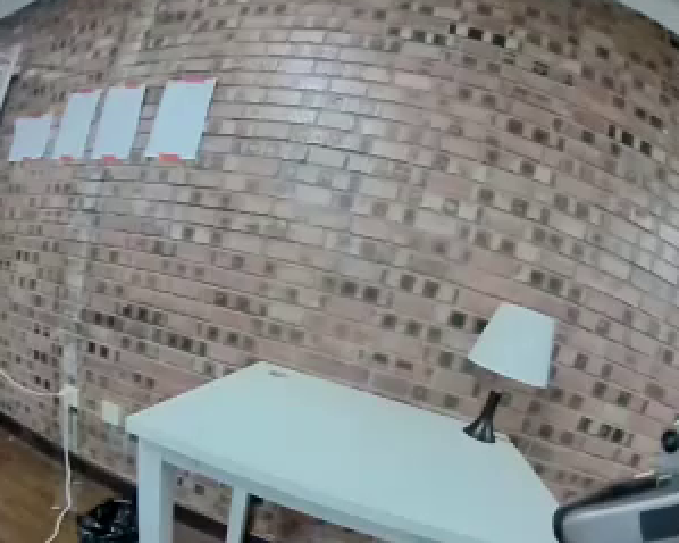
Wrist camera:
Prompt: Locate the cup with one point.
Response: I don't see the cup anywhere in the frame.

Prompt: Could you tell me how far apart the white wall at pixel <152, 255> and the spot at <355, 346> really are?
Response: There isn't a white wall in this view.

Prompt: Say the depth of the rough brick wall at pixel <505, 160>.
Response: About 1.007 m from the camera.

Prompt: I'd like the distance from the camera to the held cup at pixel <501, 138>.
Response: I can't see the held cup here.

